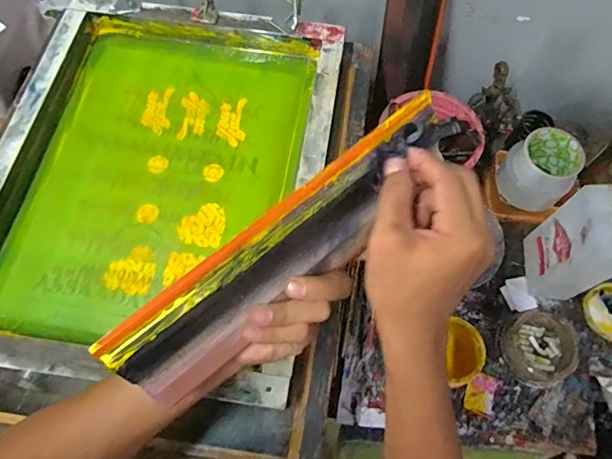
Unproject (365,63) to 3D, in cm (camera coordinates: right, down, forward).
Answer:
(9.2, -25.3, 66.6)

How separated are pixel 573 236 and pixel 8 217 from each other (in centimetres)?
71.0

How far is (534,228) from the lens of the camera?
0.701 m

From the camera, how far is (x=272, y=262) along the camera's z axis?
319 mm

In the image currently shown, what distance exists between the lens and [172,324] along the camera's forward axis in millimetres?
297

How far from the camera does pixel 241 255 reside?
0.303 m

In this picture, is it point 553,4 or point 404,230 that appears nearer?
point 404,230

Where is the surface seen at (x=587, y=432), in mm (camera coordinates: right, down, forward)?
(380, 271, 619)

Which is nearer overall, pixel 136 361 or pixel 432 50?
pixel 136 361

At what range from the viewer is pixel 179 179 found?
1.981 ft

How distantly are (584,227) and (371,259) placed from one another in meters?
0.384

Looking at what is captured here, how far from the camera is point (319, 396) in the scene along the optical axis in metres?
0.514

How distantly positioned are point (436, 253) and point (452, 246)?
10 millimetres

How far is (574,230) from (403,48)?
38.5 centimetres

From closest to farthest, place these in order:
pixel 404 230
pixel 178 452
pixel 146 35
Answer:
pixel 404 230
pixel 178 452
pixel 146 35

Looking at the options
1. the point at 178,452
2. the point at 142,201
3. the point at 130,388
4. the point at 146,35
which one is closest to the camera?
the point at 130,388

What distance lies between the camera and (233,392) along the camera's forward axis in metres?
0.473

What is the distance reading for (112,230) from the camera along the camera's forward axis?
580 millimetres

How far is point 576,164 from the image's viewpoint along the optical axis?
632 millimetres

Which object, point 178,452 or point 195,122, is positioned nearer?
point 178,452

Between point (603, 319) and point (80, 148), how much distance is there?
0.790m

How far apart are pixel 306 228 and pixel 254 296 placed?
2.42 inches

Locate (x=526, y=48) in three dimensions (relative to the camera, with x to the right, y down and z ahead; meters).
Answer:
(0.391, -0.321, 0.761)
